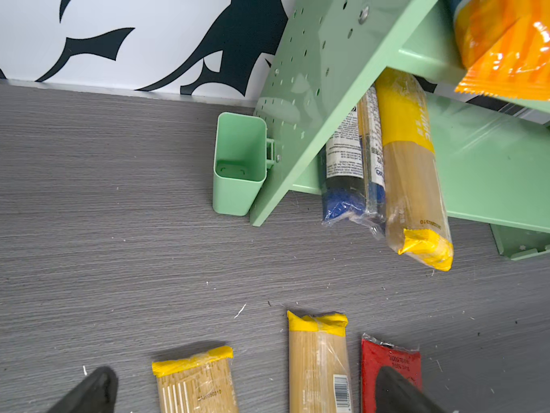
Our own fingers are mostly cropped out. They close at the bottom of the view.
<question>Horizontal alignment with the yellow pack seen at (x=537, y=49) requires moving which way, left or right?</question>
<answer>right</answer>
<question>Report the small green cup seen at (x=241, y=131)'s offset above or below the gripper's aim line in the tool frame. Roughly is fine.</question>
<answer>up: 4 centimeters</answer>
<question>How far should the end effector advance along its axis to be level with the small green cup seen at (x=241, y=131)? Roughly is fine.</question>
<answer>~32 centimeters</answer>
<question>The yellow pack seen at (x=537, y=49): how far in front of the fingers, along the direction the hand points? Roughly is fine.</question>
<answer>~11 centimeters</answer>
